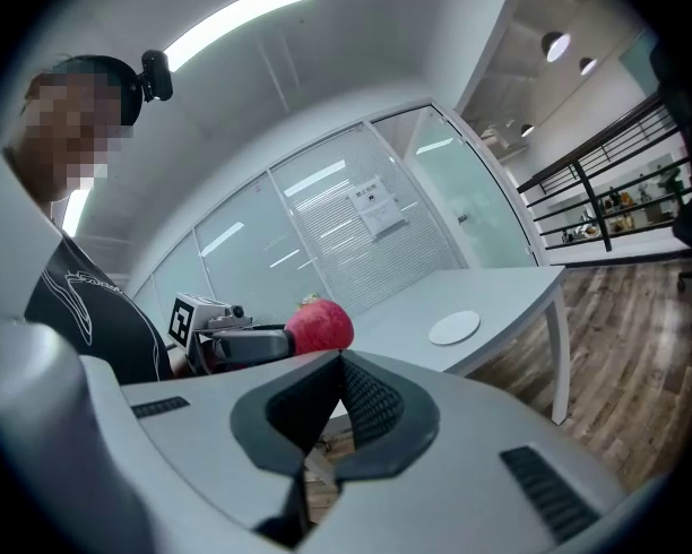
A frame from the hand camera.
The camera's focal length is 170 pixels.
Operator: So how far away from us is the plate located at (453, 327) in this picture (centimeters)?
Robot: I'd say 43.9cm.
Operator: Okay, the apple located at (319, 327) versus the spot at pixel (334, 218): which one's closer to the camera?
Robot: The closer one is the apple located at (319, 327).
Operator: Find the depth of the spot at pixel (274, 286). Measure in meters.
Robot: Looks like 1.457m.
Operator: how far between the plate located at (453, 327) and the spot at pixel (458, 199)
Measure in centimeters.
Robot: Best guess: 168.9cm.
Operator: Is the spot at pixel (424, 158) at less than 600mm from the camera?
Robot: nope
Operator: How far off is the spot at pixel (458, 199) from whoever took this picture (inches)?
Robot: About 59.6in from the camera.
